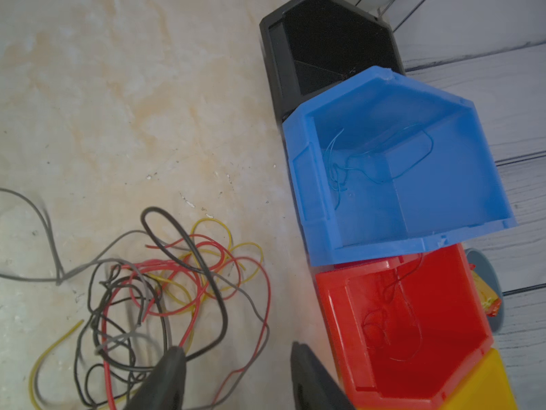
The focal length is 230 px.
The width across the blue bin seen at (397, 187) works out to 5.8 in.
